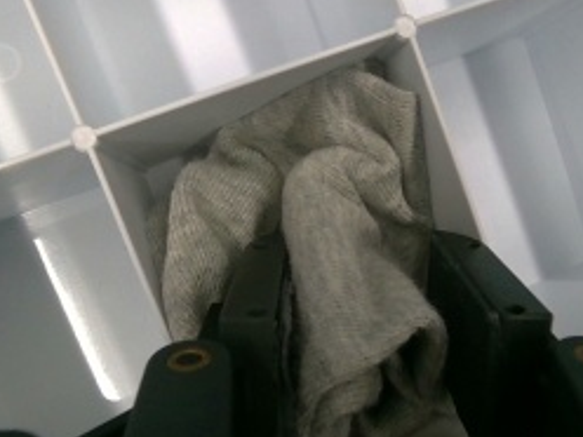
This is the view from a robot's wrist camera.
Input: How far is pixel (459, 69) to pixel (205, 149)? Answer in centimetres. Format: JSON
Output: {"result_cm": 7.6}
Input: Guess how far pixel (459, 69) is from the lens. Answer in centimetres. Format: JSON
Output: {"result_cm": 14.6}
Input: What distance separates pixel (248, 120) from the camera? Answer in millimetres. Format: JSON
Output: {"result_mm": 97}
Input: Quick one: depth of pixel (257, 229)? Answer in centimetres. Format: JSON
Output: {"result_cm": 9.0}
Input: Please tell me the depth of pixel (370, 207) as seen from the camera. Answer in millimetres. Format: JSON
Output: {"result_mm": 91}
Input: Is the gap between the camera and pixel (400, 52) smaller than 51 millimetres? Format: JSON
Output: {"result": false}
